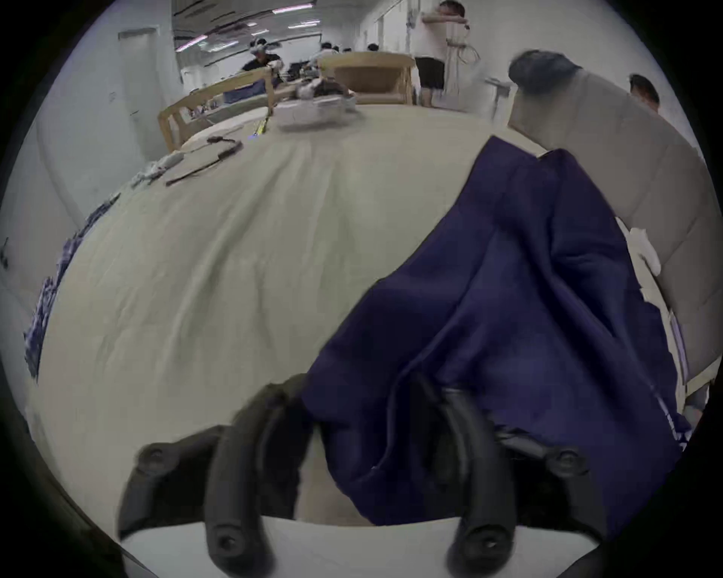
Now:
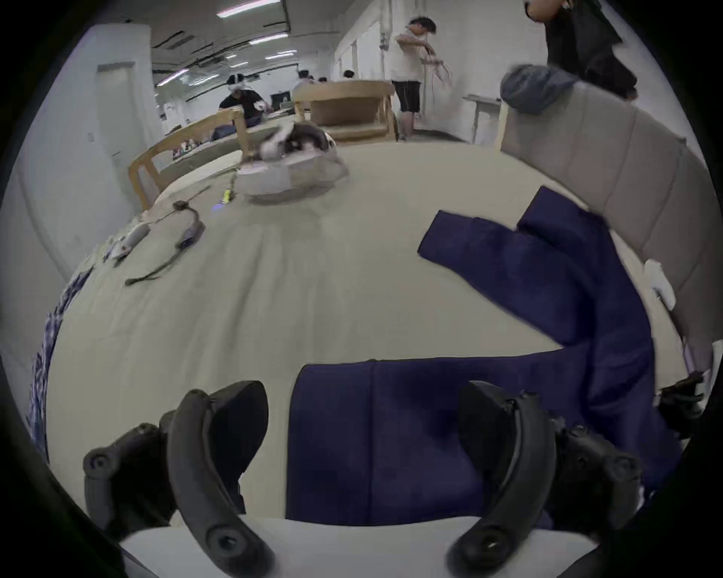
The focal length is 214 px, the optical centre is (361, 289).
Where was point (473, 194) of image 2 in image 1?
[456, 138]
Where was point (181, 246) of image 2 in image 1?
[222, 155]
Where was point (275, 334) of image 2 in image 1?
[301, 178]
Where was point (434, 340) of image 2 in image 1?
[402, 183]
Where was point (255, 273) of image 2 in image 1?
[289, 158]
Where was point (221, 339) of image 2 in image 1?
[261, 184]
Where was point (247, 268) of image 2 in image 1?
[283, 157]
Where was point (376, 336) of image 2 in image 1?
[366, 178]
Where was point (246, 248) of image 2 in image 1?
[281, 149]
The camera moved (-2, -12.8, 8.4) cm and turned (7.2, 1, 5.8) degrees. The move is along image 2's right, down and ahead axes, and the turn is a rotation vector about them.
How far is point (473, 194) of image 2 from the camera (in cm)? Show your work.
Same point in image 1: (456, 138)
Lens distortion: too large to triangulate
Depth: about 28.9 cm
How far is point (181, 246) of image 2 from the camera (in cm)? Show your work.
Same point in image 1: (222, 155)
Lens distortion: too large to triangulate
Depth: about 25.3 cm
